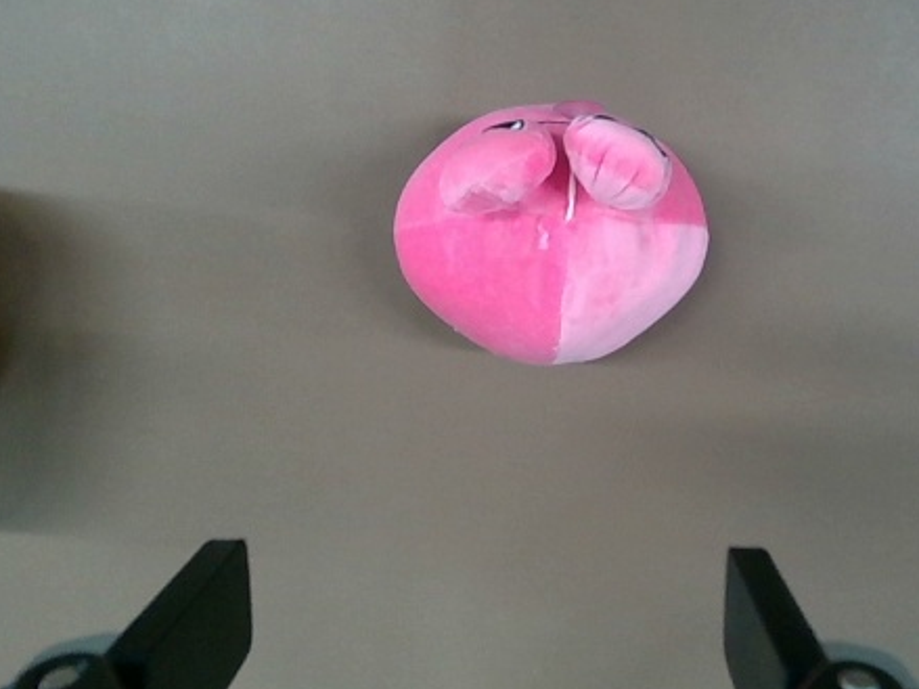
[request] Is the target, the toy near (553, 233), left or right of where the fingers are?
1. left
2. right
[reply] 2. right
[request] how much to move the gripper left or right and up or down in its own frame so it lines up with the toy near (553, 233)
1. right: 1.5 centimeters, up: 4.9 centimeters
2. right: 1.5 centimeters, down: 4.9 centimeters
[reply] 1. right: 1.5 centimeters, up: 4.9 centimeters
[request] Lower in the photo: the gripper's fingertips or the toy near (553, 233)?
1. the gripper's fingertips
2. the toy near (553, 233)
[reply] 1. the gripper's fingertips
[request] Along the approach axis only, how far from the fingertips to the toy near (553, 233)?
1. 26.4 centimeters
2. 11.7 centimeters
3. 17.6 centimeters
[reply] 1. 26.4 centimeters
